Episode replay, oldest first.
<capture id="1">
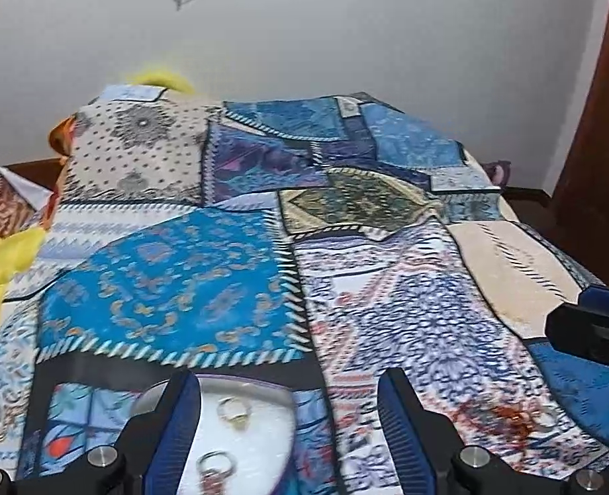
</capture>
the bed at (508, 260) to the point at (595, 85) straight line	1983 millimeters.
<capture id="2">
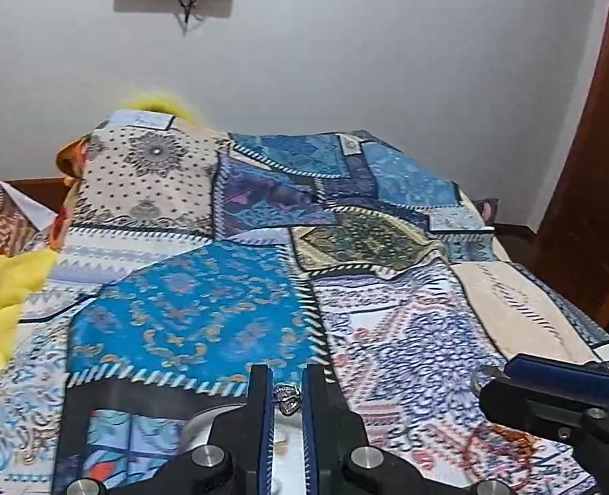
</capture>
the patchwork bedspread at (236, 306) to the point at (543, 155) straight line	2220 millimeters.
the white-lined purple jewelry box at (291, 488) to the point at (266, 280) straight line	245 millimeters.
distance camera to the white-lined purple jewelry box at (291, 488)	211 millimeters.
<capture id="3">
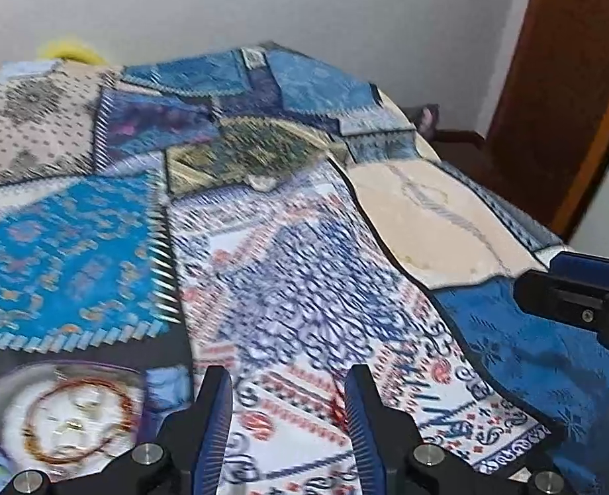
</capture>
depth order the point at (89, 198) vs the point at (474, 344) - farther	The point at (89, 198).
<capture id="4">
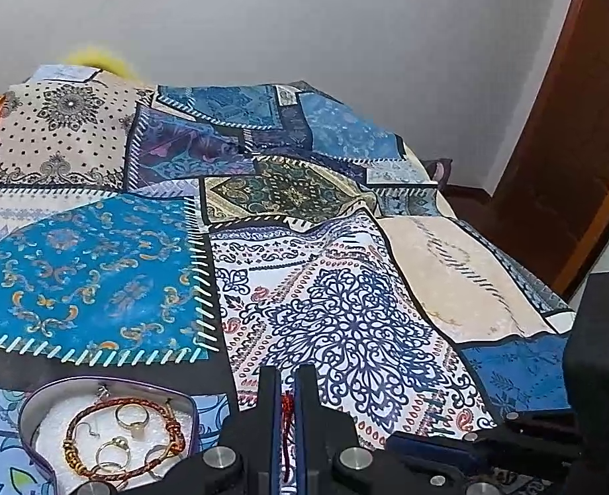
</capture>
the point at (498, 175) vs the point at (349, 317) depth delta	1933 millimeters.
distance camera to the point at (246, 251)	361 millimeters.
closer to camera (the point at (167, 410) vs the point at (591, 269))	The point at (167, 410).
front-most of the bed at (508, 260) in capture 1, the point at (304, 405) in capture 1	The point at (304, 405) in capture 1.
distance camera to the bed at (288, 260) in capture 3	265 millimeters.
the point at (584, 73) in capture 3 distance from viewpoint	1421 millimeters.
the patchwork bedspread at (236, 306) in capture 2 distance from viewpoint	371 millimeters.
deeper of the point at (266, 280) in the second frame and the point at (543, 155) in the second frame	The point at (543, 155) in the second frame.
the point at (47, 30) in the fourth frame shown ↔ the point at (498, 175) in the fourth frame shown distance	2339 millimeters.
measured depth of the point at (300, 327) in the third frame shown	223 millimeters.
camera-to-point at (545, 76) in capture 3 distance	1646 millimeters.
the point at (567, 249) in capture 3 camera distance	372 millimeters.
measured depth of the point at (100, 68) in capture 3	638 millimeters.
